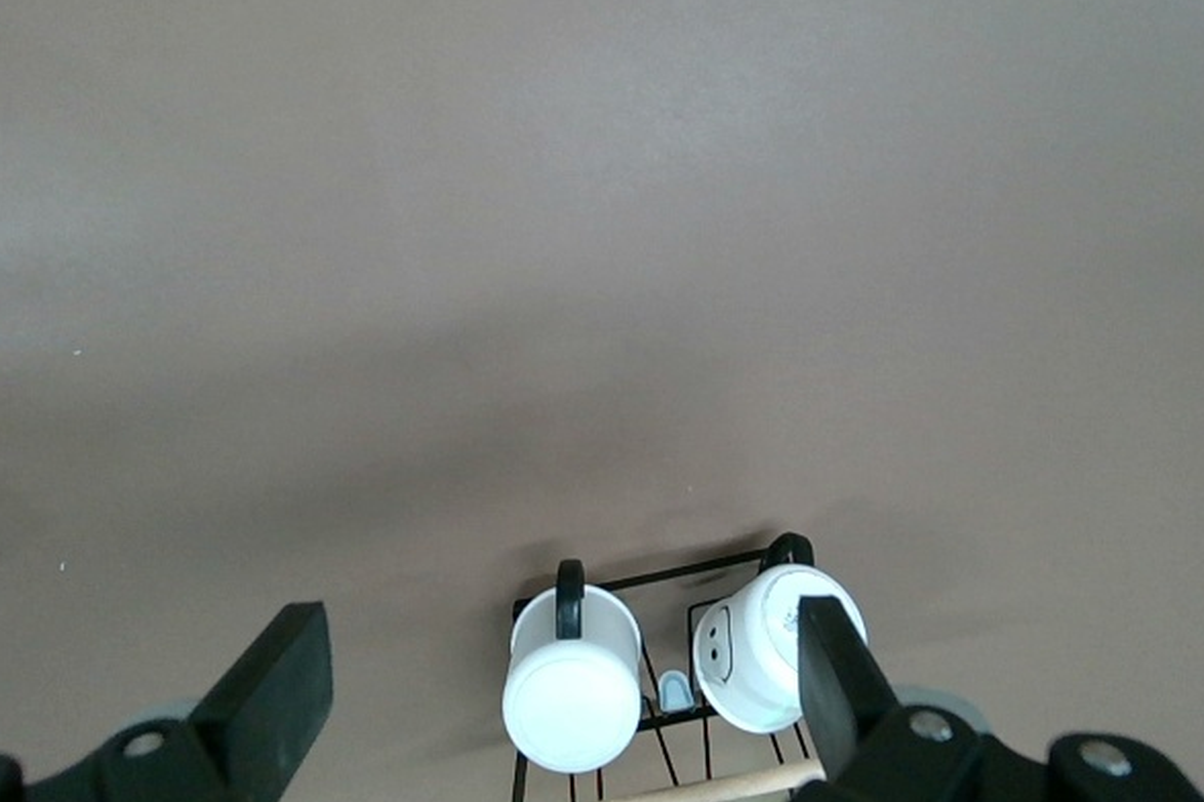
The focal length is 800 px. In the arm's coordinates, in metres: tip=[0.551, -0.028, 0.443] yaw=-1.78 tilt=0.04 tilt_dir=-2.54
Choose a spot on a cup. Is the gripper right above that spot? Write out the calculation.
Cup: pixel (575, 669)
Where the gripper would land: (583, 321)
Offset right in the image: about -0.007 m
Offset up in the image: about -0.196 m
Image right, in the arm's axes = (cos(yaw), sin(yaw)) = (cos(-1.78), sin(-1.78)) = (-0.208, -0.978)
Image up, in the arm's axes = (-sin(yaw), cos(yaw)) = (0.978, -0.208)
Move = offset right * image right + offset up * image up = -0.007 * (-0.208, -0.978) + (-0.196) * (0.978, -0.208) = (-0.190, 0.048) m
New position = tip + move = (0.551, -0.028) + (-0.190, 0.048) = (0.361, 0.020) m
Length of the move = sqrt((-0.190)^2 + 0.048^2) = 0.196 m
Lined up (within 0.02 m)? 0.196 >= 0.02, so no
